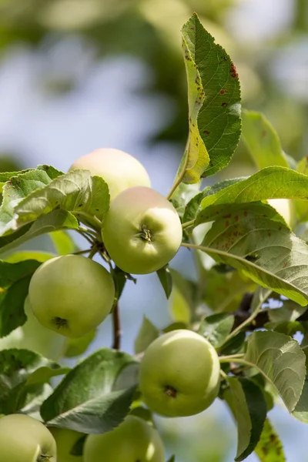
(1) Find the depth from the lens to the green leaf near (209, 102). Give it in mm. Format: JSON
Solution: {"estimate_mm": 750}
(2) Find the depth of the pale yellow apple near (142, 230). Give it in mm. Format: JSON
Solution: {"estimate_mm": 711}
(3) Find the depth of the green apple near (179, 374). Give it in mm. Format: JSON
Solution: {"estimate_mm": 763}
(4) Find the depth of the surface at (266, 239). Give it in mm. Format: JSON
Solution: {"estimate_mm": 762}
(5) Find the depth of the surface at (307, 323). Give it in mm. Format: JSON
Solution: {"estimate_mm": 845}
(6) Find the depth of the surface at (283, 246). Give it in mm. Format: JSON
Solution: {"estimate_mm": 755}
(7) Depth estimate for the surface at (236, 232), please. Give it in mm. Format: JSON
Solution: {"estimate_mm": 775}
